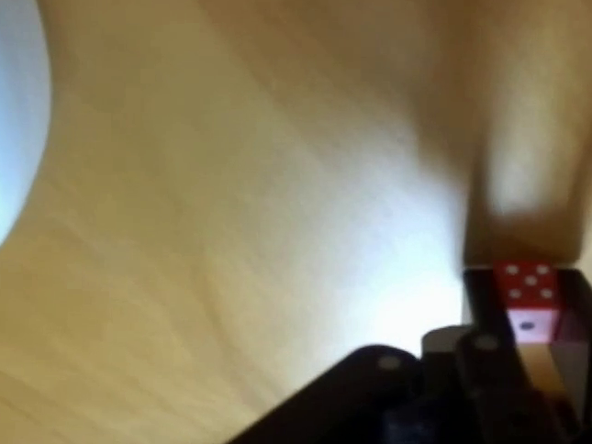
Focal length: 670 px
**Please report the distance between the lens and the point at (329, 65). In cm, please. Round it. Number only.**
13

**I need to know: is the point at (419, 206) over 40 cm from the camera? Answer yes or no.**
No.

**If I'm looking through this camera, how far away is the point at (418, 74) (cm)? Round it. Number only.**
13

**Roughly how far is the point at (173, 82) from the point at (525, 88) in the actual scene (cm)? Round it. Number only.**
7

